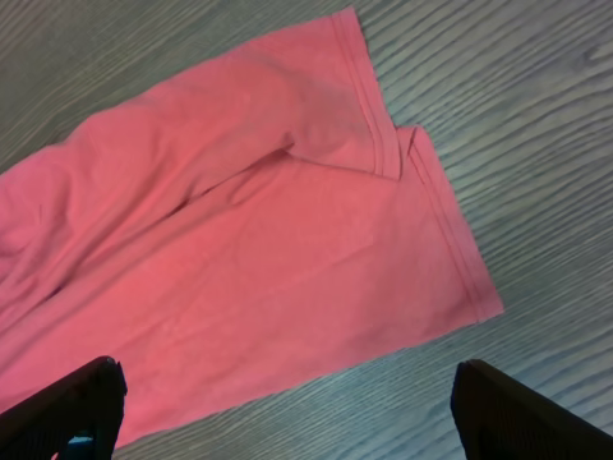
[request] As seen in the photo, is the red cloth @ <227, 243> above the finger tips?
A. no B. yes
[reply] B. yes
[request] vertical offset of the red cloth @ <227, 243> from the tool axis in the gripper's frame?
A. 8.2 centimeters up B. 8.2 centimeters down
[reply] B. 8.2 centimeters down
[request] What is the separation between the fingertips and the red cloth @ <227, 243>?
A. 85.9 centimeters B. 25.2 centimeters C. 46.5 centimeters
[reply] B. 25.2 centimeters
